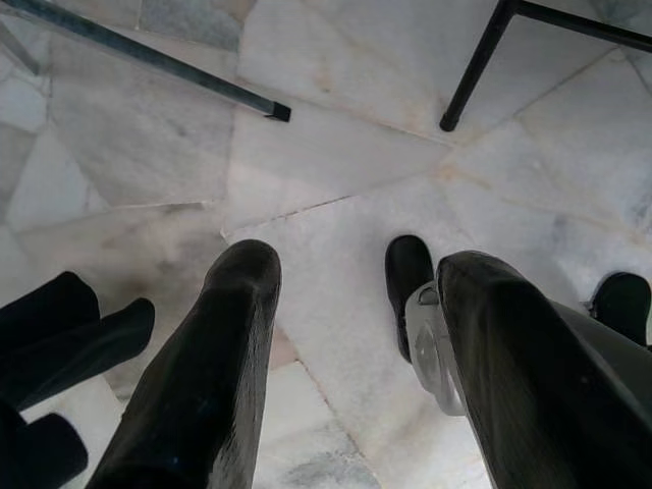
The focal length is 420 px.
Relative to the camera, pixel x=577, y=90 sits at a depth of 60.0 cm.
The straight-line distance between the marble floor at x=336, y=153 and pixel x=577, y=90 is 36.3 cm.
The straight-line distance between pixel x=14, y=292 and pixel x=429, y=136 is 74.0 cm.
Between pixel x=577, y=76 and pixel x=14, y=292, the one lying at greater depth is pixel x=14, y=292.
